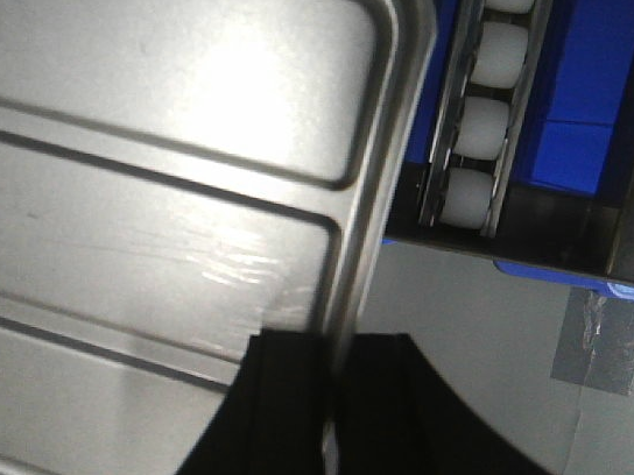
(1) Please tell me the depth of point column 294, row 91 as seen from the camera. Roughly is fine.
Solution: Somewhere near 12 cm.
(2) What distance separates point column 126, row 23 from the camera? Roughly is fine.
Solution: Point column 126, row 23 sits about 12 cm away.
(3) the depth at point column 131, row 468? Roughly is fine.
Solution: 14 cm.
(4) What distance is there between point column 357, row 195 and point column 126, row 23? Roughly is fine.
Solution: I'd say 6 cm.
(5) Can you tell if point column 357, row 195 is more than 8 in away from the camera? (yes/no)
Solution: no
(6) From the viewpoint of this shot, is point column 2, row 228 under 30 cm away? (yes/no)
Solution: yes
